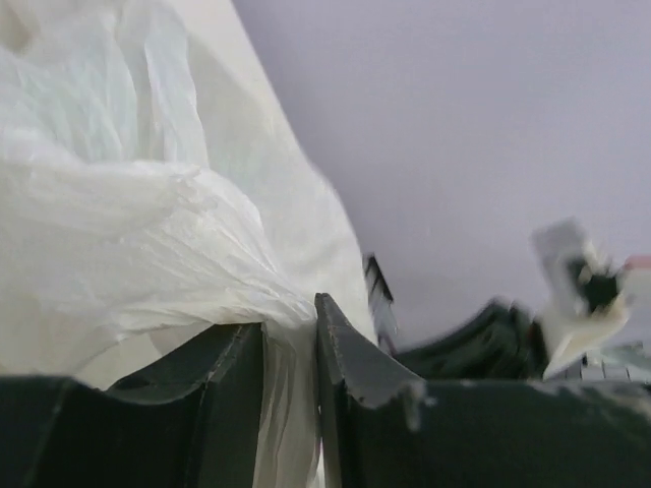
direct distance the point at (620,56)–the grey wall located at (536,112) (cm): 9.4
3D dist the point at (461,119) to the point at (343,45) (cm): 17.4
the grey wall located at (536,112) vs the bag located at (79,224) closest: bag
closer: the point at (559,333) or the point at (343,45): point at (559,333)
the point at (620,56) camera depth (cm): 48.8
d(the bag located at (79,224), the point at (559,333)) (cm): 22.5
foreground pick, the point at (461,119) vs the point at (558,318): point at (558,318)
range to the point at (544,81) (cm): 51.5
